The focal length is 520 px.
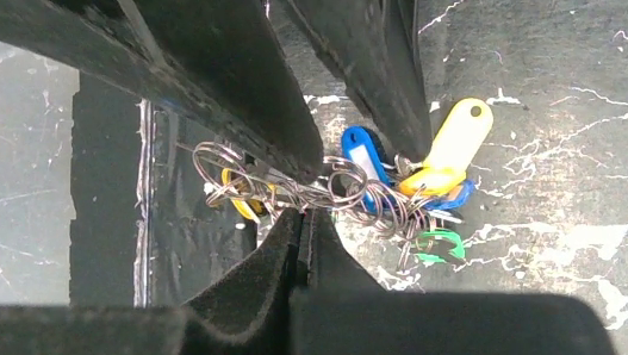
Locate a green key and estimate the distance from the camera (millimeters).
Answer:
[437,248], 276 millimeters

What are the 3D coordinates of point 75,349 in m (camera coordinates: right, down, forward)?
(-0.015, 0.011, 0.033)

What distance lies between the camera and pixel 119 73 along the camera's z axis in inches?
3.66

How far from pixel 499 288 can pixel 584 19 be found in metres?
0.145

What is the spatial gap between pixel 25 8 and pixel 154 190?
25.2cm

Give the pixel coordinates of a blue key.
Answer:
[364,154]

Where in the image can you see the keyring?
[223, 166]

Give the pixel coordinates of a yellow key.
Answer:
(456,147)

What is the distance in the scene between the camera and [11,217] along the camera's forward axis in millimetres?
349

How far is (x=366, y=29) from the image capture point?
8.6 cm

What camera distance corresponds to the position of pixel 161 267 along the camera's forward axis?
32.3cm

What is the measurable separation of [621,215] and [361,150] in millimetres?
133

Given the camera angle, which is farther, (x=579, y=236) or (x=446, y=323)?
(x=579, y=236)

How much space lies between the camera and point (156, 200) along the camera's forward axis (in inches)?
12.58

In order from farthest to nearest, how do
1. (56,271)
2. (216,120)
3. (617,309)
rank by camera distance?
(56,271), (617,309), (216,120)

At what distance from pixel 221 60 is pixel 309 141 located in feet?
0.145

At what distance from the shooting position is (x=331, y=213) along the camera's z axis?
0.948ft

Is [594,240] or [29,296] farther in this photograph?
[29,296]

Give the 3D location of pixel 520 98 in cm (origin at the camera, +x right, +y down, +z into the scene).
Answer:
(10.6, -4.1, 26.0)

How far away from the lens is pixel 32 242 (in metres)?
0.345

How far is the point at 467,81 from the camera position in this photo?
0.266 metres
